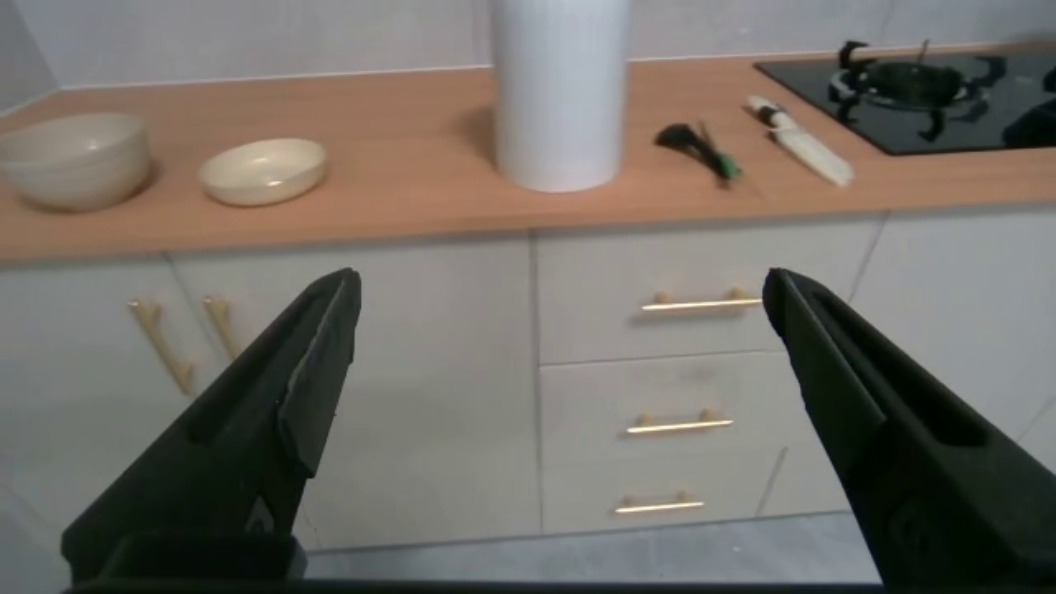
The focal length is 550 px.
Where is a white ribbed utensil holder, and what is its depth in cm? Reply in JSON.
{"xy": [561, 91], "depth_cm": 49.0}
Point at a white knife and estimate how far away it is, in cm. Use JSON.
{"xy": [799, 139], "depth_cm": 62.6}
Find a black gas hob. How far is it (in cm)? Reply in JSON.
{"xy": [924, 83], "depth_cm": 76.2}
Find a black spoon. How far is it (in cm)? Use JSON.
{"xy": [685, 141], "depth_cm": 62.0}
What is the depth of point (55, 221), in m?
0.54
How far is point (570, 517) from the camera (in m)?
0.87
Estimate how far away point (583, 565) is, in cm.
94.6
